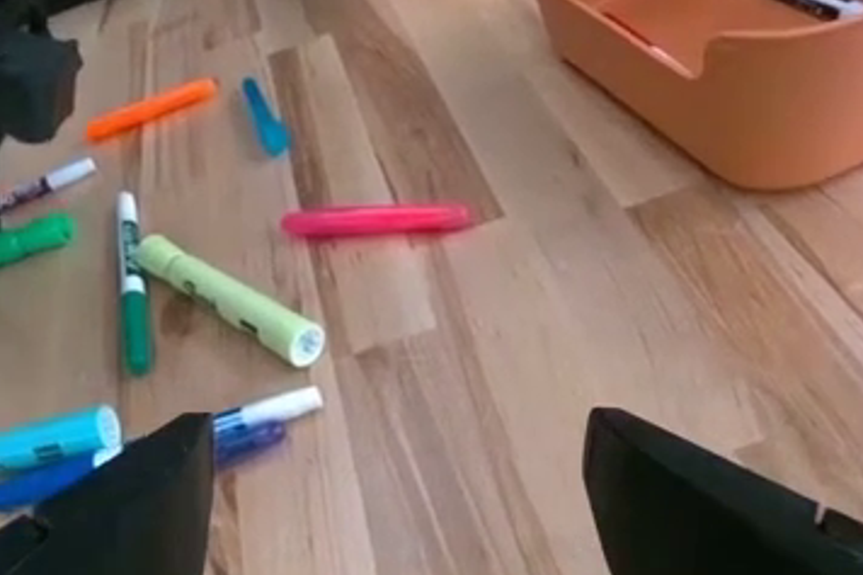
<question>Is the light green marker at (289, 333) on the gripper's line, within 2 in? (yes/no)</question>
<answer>no</answer>
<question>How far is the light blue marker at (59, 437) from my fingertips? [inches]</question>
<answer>Close to 9.3 in.</answer>
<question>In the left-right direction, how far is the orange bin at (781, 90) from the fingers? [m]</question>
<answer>That's 0.138 m to the right.</answer>
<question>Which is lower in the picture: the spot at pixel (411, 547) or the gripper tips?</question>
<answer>The spot at pixel (411, 547) is lower in the picture.</answer>
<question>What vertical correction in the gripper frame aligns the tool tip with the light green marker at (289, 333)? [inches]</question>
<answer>The gripper should go 2.5 in down.</answer>
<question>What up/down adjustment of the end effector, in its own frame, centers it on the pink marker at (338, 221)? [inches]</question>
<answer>The up/down offset of the pink marker at (338, 221) from the tool axis, in the gripper's frame, is 1.4 in down.</answer>
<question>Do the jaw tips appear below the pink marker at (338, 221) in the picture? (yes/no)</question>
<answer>Yes.</answer>
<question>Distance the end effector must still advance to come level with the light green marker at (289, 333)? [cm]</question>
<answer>About 19.2 cm along the axis.</answer>
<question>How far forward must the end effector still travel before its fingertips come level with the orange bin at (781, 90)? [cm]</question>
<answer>That'd be 17.5 cm.</answer>
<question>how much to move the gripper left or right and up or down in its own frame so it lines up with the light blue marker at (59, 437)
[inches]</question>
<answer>It's 4.7 in to the left and 4.0 in down.</answer>
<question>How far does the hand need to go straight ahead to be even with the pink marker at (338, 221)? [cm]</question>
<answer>I'd say 25.6 cm.</answer>
